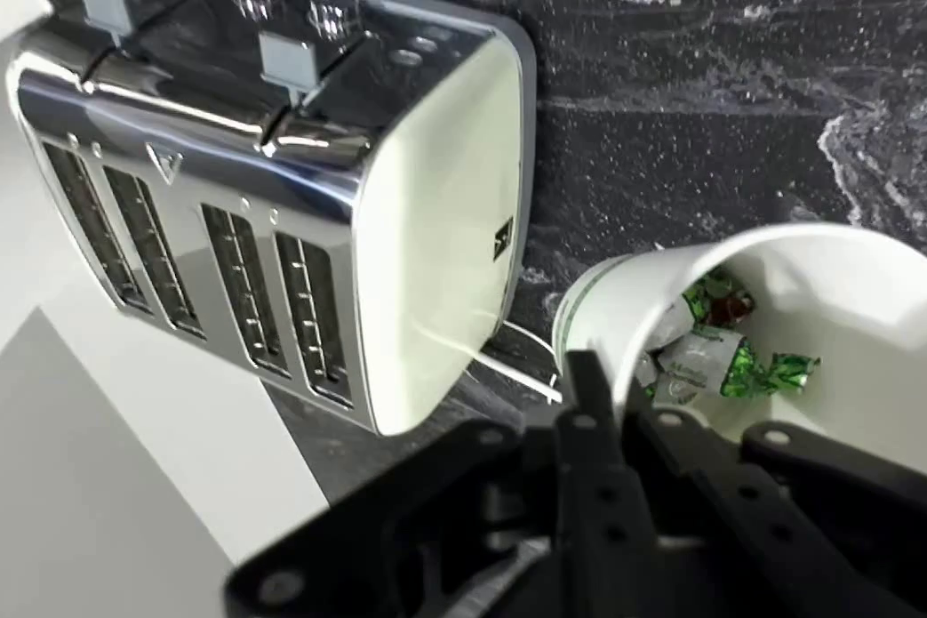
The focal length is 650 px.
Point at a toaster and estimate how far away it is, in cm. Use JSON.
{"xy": [282, 143], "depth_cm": 31.9}
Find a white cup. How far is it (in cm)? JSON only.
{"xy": [886, 365], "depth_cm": 16.8}
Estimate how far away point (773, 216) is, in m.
0.390
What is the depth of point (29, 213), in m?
0.597
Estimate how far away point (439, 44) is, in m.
0.361
